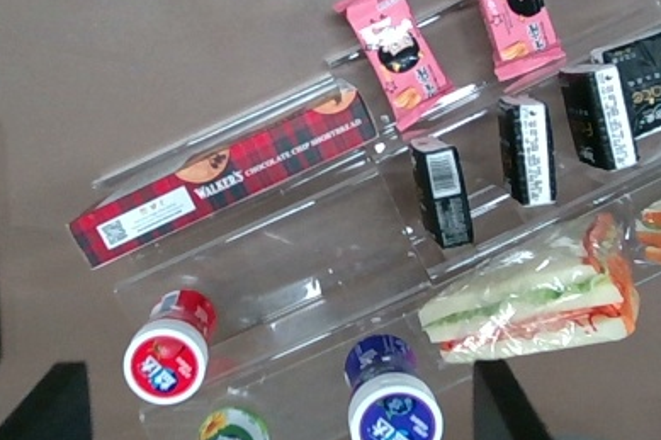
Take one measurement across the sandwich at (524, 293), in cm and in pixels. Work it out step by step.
True size ≈ 6.2 cm
Edges: (515, 248), (537, 350)
Size in the image = sqrt((537 - 515)^2 + (350 - 248)^2) = 104 px
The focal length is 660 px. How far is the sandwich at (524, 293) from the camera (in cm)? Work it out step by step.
Depth = focal length * true size / size in the image = 660 * 6.2 / 104 = 39.3 cm
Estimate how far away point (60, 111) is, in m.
0.584
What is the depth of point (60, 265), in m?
0.599
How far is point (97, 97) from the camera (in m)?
0.584
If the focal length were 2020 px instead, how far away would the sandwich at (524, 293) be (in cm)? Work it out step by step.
Depth = focal length * true size / size in the image = 2020 * 6.2 / 104 = 120.4 cm
